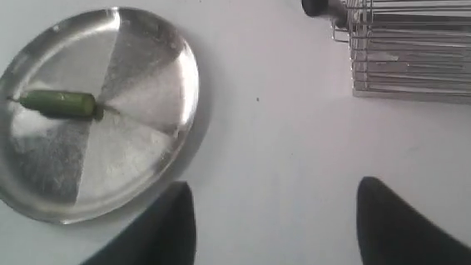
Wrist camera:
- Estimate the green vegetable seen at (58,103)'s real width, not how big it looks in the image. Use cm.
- 3.1cm
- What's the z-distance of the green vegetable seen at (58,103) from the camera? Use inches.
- 18.6in
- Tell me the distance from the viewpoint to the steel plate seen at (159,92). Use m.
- 0.474m
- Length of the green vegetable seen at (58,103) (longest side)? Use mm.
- 101mm
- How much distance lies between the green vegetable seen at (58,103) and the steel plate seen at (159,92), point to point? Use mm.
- 115mm
